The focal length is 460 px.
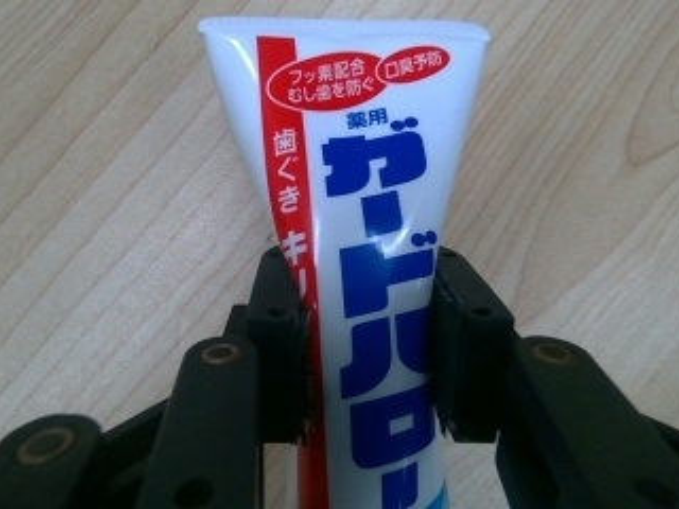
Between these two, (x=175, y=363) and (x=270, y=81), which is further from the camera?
(x=175, y=363)

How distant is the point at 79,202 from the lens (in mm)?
116

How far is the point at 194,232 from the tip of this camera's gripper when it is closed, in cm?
4.2

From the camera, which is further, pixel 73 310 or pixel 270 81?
pixel 73 310

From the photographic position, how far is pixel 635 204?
13.3 cm

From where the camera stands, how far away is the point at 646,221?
13.3 centimetres

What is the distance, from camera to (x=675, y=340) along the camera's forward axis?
135mm

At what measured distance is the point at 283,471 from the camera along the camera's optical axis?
0.112m

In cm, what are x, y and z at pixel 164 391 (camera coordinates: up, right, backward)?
(-3.6, -4.6, -11.9)

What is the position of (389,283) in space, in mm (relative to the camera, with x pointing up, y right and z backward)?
(-5, 9, -85)

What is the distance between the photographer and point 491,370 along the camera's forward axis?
0.255 ft

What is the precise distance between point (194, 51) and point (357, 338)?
3.44 inches

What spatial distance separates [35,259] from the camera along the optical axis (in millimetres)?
115

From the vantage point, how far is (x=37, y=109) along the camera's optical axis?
0.114m

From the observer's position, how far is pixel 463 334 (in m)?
0.076

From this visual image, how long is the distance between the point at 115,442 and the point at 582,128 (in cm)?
13.4

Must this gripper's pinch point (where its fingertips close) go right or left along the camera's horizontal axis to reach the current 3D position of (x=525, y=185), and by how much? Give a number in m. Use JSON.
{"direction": "right", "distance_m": 0.048}

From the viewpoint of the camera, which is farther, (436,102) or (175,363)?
(175,363)

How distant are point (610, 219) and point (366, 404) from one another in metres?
0.092

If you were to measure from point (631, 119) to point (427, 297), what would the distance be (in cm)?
9.1

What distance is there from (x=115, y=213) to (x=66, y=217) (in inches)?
0.50

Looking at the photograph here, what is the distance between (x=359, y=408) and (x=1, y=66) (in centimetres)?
12.3

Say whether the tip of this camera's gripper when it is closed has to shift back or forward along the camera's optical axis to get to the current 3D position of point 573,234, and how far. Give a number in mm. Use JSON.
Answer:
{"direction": "forward", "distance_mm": 19}

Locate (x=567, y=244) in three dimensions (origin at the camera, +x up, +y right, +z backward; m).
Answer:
(0.003, 0.063, -0.131)

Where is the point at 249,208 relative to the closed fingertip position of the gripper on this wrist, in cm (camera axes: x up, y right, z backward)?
(1.4, -2.7, -0.9)
